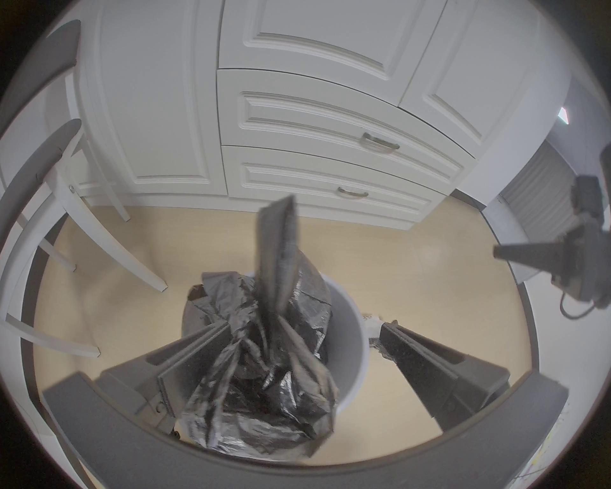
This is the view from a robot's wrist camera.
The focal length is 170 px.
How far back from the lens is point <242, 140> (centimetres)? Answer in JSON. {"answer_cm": 34.8}
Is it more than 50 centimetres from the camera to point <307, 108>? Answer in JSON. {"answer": false}
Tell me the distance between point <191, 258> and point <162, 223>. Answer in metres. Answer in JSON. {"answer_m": 0.209}
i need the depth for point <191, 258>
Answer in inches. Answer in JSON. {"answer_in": 17.7}
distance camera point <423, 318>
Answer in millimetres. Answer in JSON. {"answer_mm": 508}
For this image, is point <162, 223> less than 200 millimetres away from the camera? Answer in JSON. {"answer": false}
